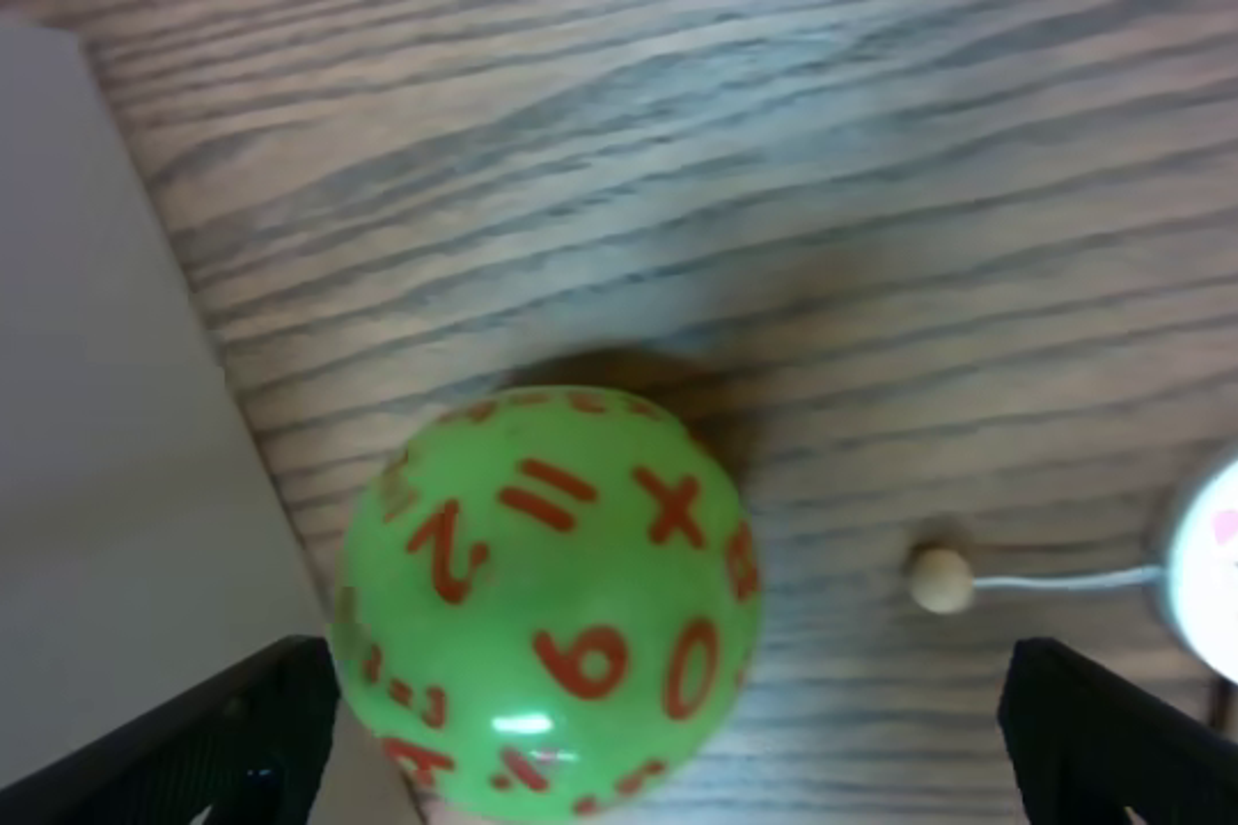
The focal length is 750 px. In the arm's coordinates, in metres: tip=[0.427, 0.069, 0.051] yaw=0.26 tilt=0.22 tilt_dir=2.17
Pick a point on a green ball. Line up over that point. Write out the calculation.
Green ball: at (546, 601)
Spot straight below the gripper: (656, 682)
Error right in the image ≈ -0.013 m
Error up in the image ≈ 0.013 m
Image right, in the arm's axes = (cos(yaw), sin(yaw)) = (cos(0.26), sin(0.26)) = (0.966, 0.257)
Image up, in the arm's axes = (-sin(yaw), cos(yaw)) = (-0.257, 0.966)
Move = error right · image right + error up · image up = -0.013 · (0.966, 0.257) + 0.013 · (-0.257, 0.966) = (-0.016, 0.009) m
New position = tip + move = (0.427, 0.069) + (-0.016, 0.009) = (0.411, 0.078) m
Distance to move = √((-0.016)² + 0.009²) = 0.018 m
Lined up already (within 0.02 m)? 0.018 < 0.02, so yes
